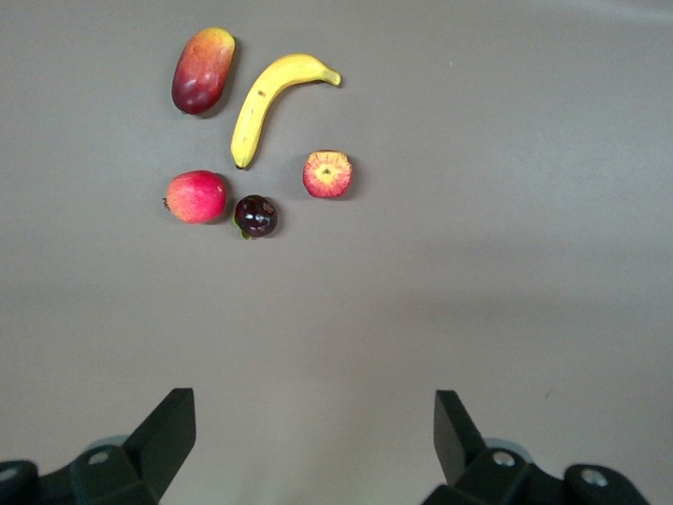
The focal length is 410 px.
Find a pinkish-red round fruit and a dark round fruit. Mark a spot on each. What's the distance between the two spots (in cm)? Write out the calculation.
Pinkish-red round fruit: at (195, 199), depth ≈ 54.5 cm
Dark round fruit: at (256, 216), depth ≈ 56.3 cm
Offset in the image plane ≈ 8.1 cm
Depth offset = 56.3 - 54.5 = 1.8 cm
Total distance = √(offset in the image plane² + depth offset²) = √(8.1² + 1.8²) = 8.3 cm
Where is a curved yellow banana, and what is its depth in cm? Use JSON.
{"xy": [292, 68], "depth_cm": 54.8}
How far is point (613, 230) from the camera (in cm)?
60.1
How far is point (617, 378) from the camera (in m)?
0.635
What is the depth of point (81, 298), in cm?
64.0
